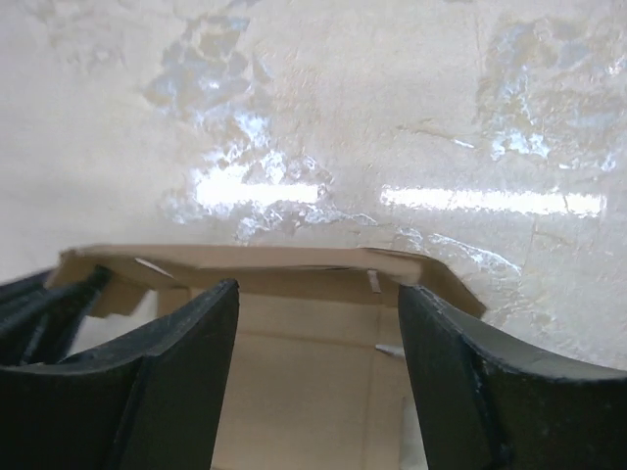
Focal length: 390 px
Is the spot at pixel (229, 159) or is the spot at pixel (31, 251) the farther one from the camera?
1) the spot at pixel (31, 251)
2) the spot at pixel (229, 159)
=> 1) the spot at pixel (31, 251)
please estimate depth for the spot at pixel (118, 185)
1) 51 centimeters
2) 15 centimeters
3) 28 centimeters
=> 3) 28 centimeters
Please estimate how far the spot at pixel (109, 297) lies from the spot at pixel (229, 159).
1) 11 centimeters
2) 6 centimeters
=> 1) 11 centimeters
how far is the spot at pixel (69, 235) from the spot at pixel (31, 251) in real life
1) 2 centimeters
2) 4 centimeters
3) 1 centimeter
=> 2) 4 centimeters
distance the spot at pixel (116, 318) and the spot at pixel (118, 185)
1) 10 centimeters
2) 6 centimeters
=> 1) 10 centimeters
The spot at pixel (109, 297) is how far from the camera?
1) 15 centimeters
2) 23 centimeters
=> 2) 23 centimeters
So how far away from us is the spot at pixel (69, 235) in this picture?
1) 29 centimeters
2) 19 centimeters
=> 1) 29 centimeters
